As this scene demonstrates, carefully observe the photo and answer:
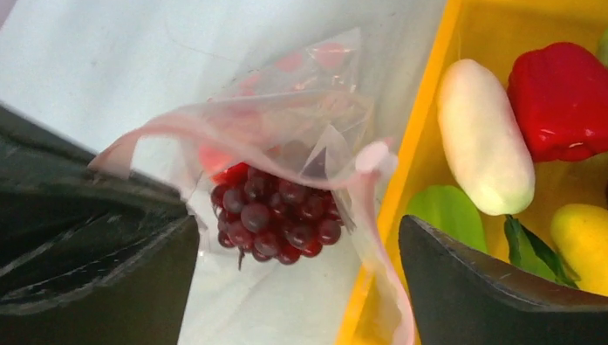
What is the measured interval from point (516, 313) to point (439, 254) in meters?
0.04

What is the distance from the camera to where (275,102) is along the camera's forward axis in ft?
1.26

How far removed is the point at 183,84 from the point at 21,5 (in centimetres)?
28.8

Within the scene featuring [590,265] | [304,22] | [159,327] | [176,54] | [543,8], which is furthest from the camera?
[176,54]

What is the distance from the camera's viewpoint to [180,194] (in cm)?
14.6

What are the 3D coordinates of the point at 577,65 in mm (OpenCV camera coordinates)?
(202, -79, 279)

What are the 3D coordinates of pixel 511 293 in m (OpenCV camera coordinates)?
(0.041, 0.024, 0.074)

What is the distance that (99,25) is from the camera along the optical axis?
1.524 feet

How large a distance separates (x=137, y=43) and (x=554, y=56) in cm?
42.6

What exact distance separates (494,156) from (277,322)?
0.24 meters

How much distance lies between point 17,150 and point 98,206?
0.089 feet

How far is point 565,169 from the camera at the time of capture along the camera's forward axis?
31.6 centimetres

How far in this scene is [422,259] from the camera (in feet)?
0.40

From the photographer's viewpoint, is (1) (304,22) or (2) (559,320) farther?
(1) (304,22)

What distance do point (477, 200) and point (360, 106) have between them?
0.14 m

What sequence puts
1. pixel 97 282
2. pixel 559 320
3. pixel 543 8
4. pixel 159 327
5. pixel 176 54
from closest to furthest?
1. pixel 559 320
2. pixel 97 282
3. pixel 159 327
4. pixel 543 8
5. pixel 176 54

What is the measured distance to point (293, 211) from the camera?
0.28m

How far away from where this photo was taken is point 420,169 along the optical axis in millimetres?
320

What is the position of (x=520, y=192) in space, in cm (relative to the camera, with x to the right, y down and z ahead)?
(16.0, 1.5, 27.8)

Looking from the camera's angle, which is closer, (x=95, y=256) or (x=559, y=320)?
(x=559, y=320)

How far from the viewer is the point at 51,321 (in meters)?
0.06

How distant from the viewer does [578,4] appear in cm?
32.4

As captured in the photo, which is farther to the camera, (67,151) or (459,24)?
(459,24)
